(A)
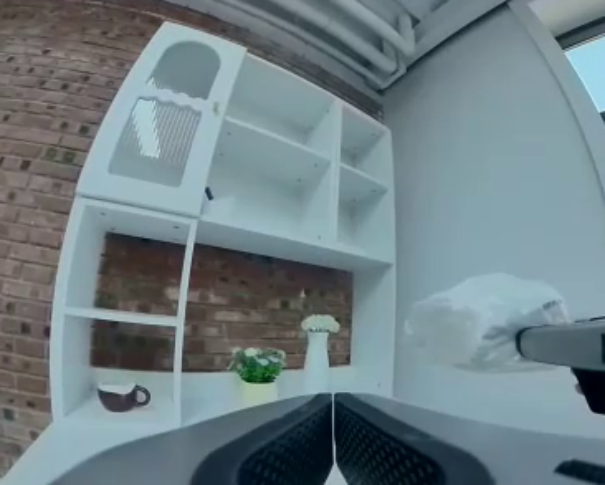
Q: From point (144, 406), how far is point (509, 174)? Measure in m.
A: 1.504 m
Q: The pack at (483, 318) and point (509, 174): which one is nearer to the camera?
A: the pack at (483, 318)
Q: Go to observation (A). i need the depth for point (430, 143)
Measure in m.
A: 1.244 m
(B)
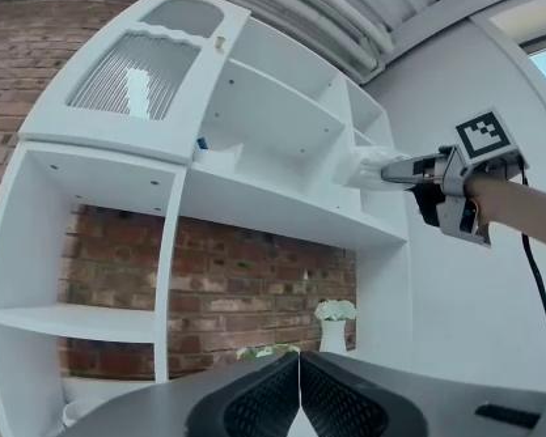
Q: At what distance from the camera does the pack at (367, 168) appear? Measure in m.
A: 0.291 m
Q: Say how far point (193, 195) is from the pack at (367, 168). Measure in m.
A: 0.327 m
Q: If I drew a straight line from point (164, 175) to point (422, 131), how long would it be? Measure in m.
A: 1.270 m
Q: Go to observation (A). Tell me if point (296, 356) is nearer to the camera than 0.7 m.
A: no
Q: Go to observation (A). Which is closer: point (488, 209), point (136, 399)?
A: point (136, 399)
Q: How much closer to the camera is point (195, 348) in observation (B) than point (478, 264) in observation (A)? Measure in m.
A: 0.433 m
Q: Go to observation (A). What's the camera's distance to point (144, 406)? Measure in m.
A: 0.513 m
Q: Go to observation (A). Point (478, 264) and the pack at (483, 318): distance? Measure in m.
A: 0.982 m
